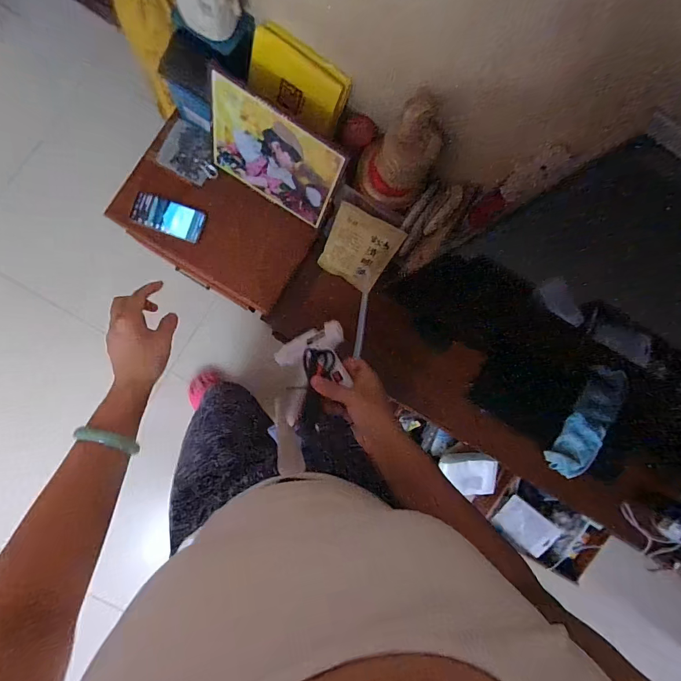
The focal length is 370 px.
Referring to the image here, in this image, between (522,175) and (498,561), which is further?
(522,175)

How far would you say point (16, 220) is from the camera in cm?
141.1

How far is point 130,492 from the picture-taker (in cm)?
119.7

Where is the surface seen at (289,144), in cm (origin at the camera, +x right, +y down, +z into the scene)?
(-10.1, -38.9, 73.7)

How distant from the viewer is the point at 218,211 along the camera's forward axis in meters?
0.909

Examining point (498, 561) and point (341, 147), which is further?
point (341, 147)

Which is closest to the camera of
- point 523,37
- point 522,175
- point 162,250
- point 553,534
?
point 523,37

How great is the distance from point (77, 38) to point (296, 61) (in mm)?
1229

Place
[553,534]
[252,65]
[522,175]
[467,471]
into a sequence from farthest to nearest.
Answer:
1. [553,534]
2. [467,471]
3. [252,65]
4. [522,175]

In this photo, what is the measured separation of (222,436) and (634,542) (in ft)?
4.483

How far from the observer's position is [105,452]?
1.343ft

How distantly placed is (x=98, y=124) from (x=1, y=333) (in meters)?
0.935

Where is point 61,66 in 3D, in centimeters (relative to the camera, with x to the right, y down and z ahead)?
(-105.2, -103.2, 140.2)

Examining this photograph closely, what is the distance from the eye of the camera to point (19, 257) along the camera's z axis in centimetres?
143.5

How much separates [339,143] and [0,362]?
5.416ft

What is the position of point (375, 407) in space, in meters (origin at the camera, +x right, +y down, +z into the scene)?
(0.041, 0.079, 0.436)

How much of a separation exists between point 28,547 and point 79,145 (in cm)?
171.3

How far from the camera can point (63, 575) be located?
351mm

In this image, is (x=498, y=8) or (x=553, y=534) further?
(x=553, y=534)

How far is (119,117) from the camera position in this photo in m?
1.539

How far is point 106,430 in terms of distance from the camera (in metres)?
0.412

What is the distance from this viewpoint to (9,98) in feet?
4.669

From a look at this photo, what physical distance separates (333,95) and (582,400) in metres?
0.960
